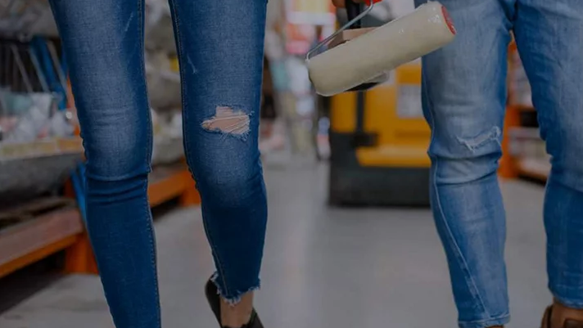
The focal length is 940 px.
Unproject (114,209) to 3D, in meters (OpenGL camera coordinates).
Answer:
(-0.24, -0.06, -1.28)

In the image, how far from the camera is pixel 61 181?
9.99ft

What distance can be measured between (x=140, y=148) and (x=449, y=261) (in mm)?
505

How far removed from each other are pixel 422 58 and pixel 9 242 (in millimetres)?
1243

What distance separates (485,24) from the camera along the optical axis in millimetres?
1379

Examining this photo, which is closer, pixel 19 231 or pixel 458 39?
pixel 458 39

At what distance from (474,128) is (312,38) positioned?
30.7 ft

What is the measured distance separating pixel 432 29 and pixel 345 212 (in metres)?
3.34

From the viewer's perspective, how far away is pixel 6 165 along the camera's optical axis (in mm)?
2473

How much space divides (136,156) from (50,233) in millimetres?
1352

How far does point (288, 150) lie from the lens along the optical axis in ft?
38.9

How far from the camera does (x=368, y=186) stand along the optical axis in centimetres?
475

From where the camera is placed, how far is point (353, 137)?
15.6ft

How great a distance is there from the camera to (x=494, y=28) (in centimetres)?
139

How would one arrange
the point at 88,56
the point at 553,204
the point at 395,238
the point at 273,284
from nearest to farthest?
1. the point at 88,56
2. the point at 553,204
3. the point at 273,284
4. the point at 395,238

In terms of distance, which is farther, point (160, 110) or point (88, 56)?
point (160, 110)

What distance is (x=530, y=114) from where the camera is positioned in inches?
290

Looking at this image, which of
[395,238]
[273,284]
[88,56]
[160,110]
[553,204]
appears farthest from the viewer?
[160,110]

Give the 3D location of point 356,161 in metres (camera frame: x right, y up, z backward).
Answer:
(0.33, 0.01, -4.75)

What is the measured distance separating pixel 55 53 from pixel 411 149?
2199mm

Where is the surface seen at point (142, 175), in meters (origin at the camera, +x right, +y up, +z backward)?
(-0.20, -0.02, -1.30)

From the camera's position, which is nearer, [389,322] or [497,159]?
[497,159]

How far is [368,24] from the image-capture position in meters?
4.49
